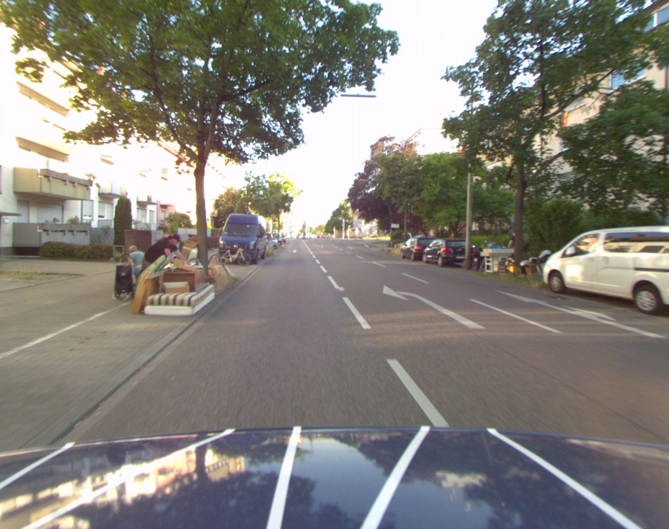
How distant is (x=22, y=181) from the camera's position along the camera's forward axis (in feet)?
56.0

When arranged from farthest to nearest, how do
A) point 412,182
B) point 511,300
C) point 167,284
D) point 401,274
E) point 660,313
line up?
point 412,182 > point 401,274 > point 511,300 > point 660,313 > point 167,284

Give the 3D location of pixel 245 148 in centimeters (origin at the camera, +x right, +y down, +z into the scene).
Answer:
(-329, -425, 1330)

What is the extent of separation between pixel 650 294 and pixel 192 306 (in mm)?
9207

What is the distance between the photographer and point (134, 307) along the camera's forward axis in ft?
22.3

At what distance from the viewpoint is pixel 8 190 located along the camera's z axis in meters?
16.8

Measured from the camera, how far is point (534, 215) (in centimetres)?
1634

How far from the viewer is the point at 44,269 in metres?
13.9

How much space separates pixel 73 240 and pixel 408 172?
72.7 ft

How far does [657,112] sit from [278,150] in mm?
9373

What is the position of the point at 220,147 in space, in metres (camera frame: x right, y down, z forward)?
(-3.58, -3.64, 11.25)

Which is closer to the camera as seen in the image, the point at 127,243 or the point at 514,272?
the point at 514,272

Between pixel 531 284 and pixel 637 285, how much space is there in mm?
4693

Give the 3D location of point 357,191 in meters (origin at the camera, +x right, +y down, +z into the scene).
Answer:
(3.16, -11.26, 57.66)

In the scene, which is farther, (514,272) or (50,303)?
(514,272)

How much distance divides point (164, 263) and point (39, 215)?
1660 centimetres

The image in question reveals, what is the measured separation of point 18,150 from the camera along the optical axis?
57.1 ft

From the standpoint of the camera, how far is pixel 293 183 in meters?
53.8

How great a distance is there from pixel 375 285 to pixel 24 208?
61.7ft

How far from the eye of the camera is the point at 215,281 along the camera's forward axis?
36.5 feet

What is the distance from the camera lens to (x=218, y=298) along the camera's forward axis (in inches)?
374

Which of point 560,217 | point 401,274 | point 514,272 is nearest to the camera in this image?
point 514,272

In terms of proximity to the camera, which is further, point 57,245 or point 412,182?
point 412,182
